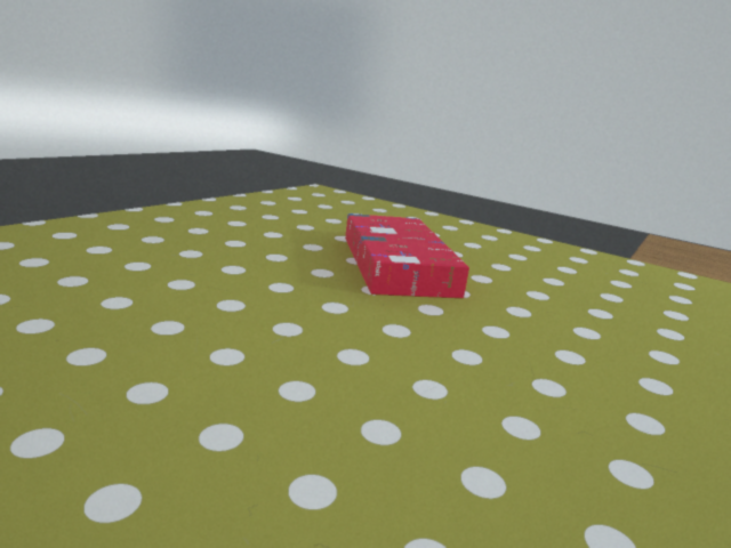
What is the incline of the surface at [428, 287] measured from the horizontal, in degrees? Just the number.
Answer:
90
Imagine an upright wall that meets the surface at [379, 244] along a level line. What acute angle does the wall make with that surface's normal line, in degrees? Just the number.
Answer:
0
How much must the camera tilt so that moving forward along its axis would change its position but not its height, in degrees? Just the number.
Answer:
19
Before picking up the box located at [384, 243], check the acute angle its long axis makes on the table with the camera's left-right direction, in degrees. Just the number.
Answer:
81
